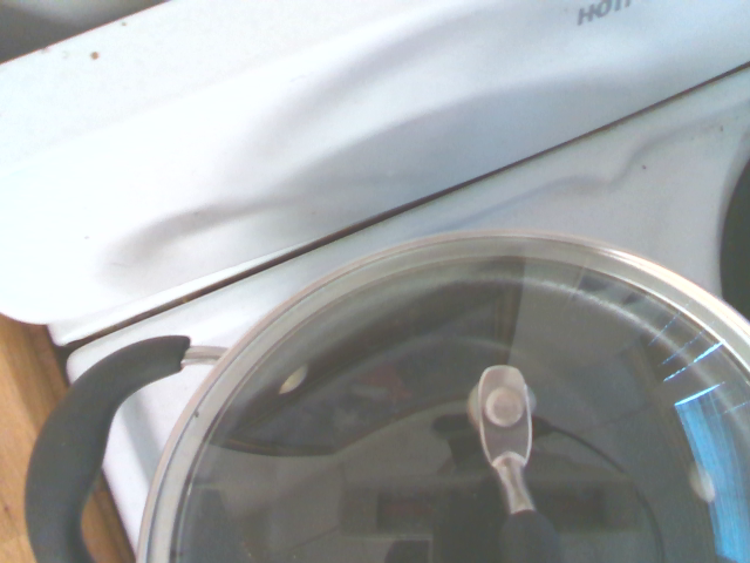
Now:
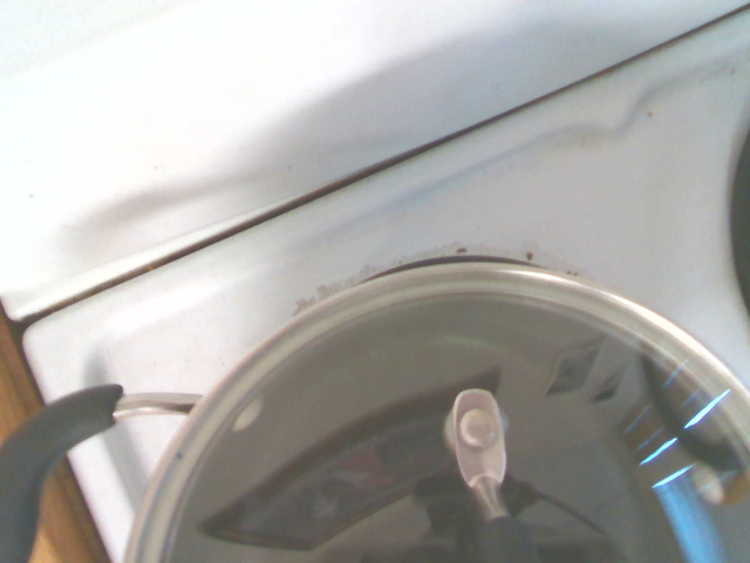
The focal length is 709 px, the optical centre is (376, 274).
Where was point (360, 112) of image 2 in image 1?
[378, 162]
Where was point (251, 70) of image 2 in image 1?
[284, 127]
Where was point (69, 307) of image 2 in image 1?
[110, 335]
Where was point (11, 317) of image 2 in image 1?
[56, 343]
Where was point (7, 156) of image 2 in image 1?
[69, 199]
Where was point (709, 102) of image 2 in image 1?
[700, 157]
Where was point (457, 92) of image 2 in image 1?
[466, 145]
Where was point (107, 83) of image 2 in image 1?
[160, 138]
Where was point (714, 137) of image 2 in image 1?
[704, 189]
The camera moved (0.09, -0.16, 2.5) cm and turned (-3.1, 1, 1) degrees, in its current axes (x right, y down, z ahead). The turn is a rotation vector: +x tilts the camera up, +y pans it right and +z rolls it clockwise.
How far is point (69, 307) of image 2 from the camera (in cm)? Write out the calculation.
Match in image 1: (110, 335)
Lens distortion: small
With the camera's turn undone = (110, 335) rotated by (3.1, -1, -1) degrees = (97, 302)
Disparity in x = 97 - 69 = 28 px
Pixels from centre = 97 - 376 = -279 px
Depth = (focal length · move right - pixels from centre · move ahead) / disparity = (709 · 0.09 - (-279) · 2.5) / 28 = (63.81 - (-697.5)) / 28 = 761.31 / 28 = 27.2 cm
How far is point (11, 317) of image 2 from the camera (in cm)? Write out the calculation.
Match in image 1: (56, 343)
Lens distortion: small
With the camera's turn undone = (56, 343) rotated by (3.1, -1, -1) degrees = (43, 311)
Disparity in x = 43 - 11 = 32 px
Pixels from centre = 43 - 376 = -333 px
Depth = (focal length · move right - pixels from centre · move ahead) / disparity = (709 · 0.09 - (-333) · 2.5) / 32 = (63.81 - (-832.5)) / 32 = 896.31 / 32 = 28.0 cm
